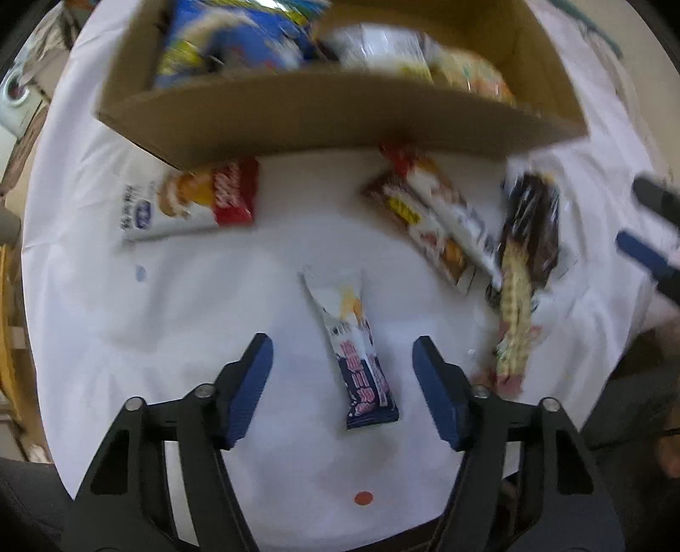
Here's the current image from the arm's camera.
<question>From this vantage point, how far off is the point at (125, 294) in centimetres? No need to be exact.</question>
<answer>Approximately 13 cm.</answer>
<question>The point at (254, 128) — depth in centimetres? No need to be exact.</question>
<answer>Approximately 11 cm.</answer>
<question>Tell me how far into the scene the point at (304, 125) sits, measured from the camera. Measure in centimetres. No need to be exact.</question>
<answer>Approximately 12 cm.</answer>
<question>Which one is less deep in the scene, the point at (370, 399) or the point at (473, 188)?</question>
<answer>The point at (370, 399).</answer>
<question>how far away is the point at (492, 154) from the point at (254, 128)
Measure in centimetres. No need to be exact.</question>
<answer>Approximately 18 cm.</answer>
